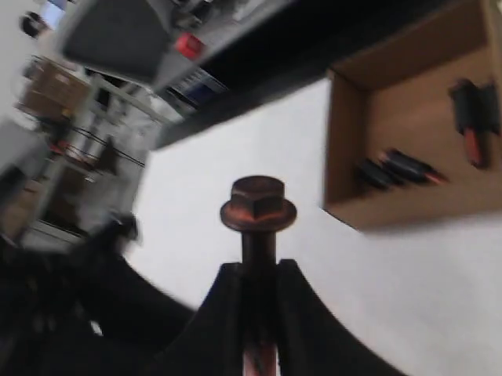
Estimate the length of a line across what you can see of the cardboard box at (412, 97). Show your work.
True size ~ 17.1 cm
Opposite edges: (412, 25), (412, 222)
Size in pixels = 222 - 25 = 197 px
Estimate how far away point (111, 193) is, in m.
2.606
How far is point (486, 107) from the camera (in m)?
0.298
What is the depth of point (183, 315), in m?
0.190
